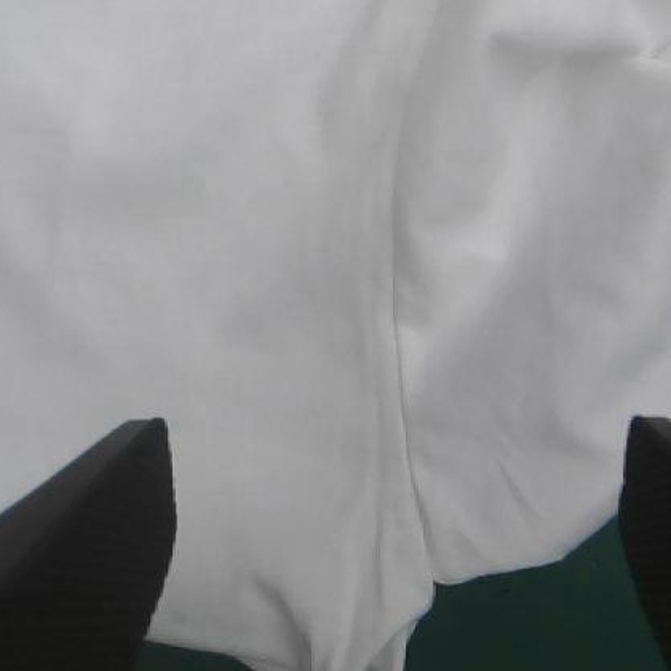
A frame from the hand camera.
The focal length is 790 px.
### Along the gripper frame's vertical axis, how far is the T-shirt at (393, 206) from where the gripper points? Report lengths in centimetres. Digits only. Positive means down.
-1.4

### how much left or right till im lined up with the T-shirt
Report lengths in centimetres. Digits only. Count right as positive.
0.1

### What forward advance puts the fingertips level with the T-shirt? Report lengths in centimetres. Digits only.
10.0

